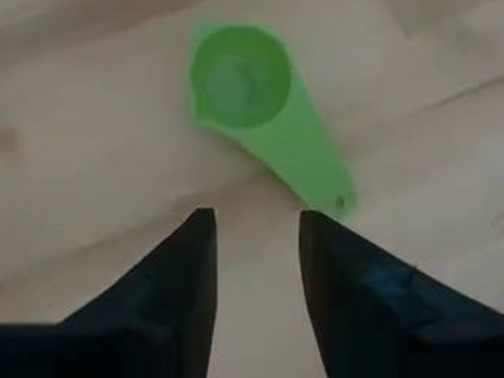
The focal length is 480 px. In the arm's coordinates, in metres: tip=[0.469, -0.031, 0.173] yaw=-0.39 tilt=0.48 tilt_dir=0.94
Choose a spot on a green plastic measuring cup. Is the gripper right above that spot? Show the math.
Green plastic measuring cup: pixel (240, 86)
Spot straight below the gripper: (203, 217)
Error right in the image ≈ 0.018 m
Error up in the image ≈ 0.074 m
Image right, in the arm's axes = (cos(yaw), sin(yaw)) = (cos(-0.39), sin(-0.39)) = (0.925, -0.380)
Image up, in the arm's axes = (-sin(yaw), cos(yaw)) = (0.380, 0.925)
Move = error right * image right + error up * image up = 0.018 * (0.925, -0.380) + 0.074 * (0.380, 0.925) = (0.045, 0.062) m
Target = tip + move = (0.469, -0.031) + (0.045, 0.062) = (0.514, 0.031) m
Distance to move = sqrt(0.045^2 + 0.062^2) = 0.077 m
Lined up (within 0.02 m)? 0.077 >= 0.02, so no
